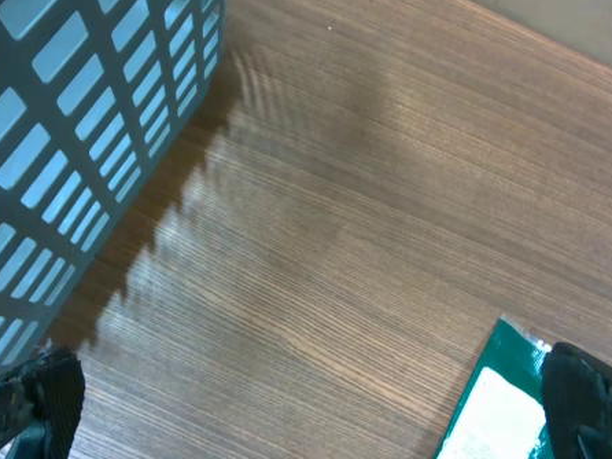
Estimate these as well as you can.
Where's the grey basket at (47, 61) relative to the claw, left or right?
The side of the gripper that the grey basket is on is the left.
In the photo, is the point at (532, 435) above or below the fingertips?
In the photo, the point at (532, 435) is below the fingertips.
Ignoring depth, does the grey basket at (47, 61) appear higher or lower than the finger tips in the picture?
In the picture, the grey basket at (47, 61) appears higher than the finger tips.
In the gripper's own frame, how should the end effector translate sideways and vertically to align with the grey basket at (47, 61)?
Aligning the claw with the grey basket at (47, 61) in the end effector's frame takes 9.5 cm left and 5.1 cm up.
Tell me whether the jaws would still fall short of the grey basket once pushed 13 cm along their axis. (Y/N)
N
